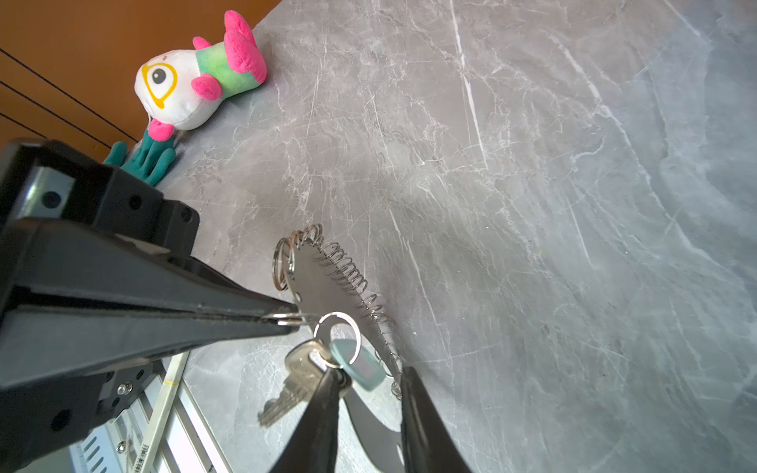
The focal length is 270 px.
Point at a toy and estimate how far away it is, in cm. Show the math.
Position in the image: (185, 81)
Endpoints: (146, 110), (255, 42)
Span in the image = √((255 − 146)² + (110 − 42)²) = 128 px
True span ≈ 17.7 cm
Depth = focal length × true span ÷ span in the image = 270 × 17.7 ÷ 128 = 37.3 cm
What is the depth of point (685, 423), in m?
0.190
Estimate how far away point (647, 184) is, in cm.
25.0
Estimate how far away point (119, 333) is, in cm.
8.1
